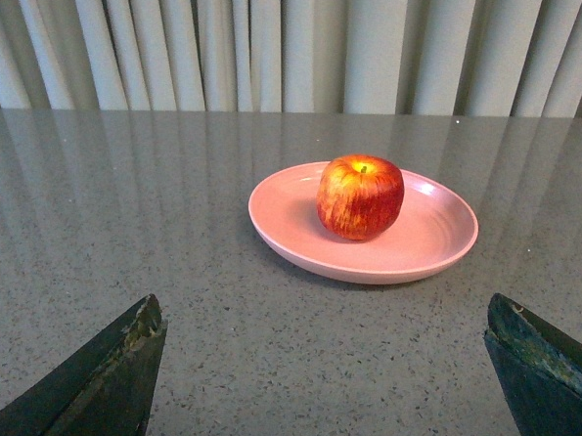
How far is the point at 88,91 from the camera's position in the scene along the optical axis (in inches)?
28.05

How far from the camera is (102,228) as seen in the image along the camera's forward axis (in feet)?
1.159

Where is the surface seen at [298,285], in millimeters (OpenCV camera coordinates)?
(6, 50, 286)

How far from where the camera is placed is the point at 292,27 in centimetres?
64.0

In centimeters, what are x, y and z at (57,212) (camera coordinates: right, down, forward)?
(-23.1, -0.5, 37.7)

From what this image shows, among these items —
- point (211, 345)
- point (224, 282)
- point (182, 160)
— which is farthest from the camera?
point (182, 160)

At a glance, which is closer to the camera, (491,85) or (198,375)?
(198,375)

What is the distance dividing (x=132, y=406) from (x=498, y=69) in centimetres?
78.0

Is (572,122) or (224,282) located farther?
(572,122)

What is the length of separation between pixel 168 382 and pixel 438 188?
296mm

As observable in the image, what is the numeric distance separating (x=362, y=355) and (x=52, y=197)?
357mm

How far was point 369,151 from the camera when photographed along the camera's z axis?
0.562 metres

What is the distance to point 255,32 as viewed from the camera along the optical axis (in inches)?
25.23

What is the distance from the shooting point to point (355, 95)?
0.718 m

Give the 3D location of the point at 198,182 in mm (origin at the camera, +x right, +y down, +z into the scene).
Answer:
(-107, -41, 447)

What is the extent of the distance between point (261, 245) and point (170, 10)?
0.486 m

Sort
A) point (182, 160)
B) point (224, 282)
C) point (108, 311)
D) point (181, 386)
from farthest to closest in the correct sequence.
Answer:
point (182, 160), point (224, 282), point (108, 311), point (181, 386)

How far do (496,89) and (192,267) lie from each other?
65.6 centimetres

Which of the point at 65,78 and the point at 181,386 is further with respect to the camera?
the point at 65,78

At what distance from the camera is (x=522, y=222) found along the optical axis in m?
0.384

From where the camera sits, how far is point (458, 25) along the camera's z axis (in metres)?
0.644

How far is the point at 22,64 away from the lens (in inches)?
26.63

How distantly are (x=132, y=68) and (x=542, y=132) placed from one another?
701 millimetres
